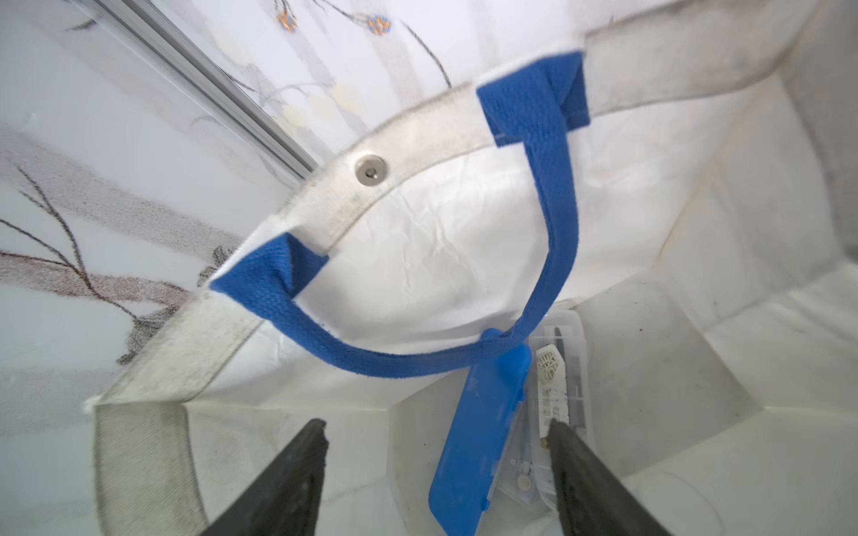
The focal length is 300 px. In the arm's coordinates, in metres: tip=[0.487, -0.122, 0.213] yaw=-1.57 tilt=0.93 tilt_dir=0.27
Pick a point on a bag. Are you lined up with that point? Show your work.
Bag: pixel (464, 240)
Spot straight below the gripper: (504, 419)
Gap right in the picture ≈ -0.004 m
Gap up in the picture ≈ 0.099 m
Picture right, in the arm's axes = (cos(yaw), sin(yaw)) = (cos(-1.57), sin(-1.57)) = (0.001, -1.000)
Picture up, in the arm's axes = (-sin(yaw), cos(yaw)) = (1.000, 0.001)
Move = gap right * picture right + gap up * picture up = -0.004 * (0.001, -1.000) + 0.099 * (1.000, 0.001) = (0.099, 0.004) m
Goal = tip + move = (0.487, -0.122) + (0.099, 0.004) = (0.586, -0.118) m
Length of the move = sqrt(0.099^2 + 0.004^2) = 0.099 m
Lined up (within 0.02 m)? 0.099 >= 0.02, so no
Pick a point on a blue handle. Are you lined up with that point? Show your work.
Blue handle: pixel (552, 222)
Spot straight below the gripper: (504, 419)
Gap right in the picture ≈ 0.047 m
Gap up in the picture ≈ 0.087 m
Picture right, in the arm's axes = (cos(yaw), sin(yaw)) = (cos(-1.57), sin(-1.57)) = (0.001, -1.000)
Picture up, in the arm's axes = (-sin(yaw), cos(yaw)) = (1.000, 0.001)
Move = gap right * picture right + gap up * picture up = 0.047 * (0.001, -1.000) + 0.087 * (1.000, 0.001) = (0.087, -0.047) m
Goal = tip + move = (0.487, -0.122) + (0.087, -0.047) = (0.574, -0.169) m
Length of the move = sqrt(0.087^2 + (-0.047)^2) = 0.099 m
Lined up (within 0.02 m)? 0.099 >= 0.02, so no
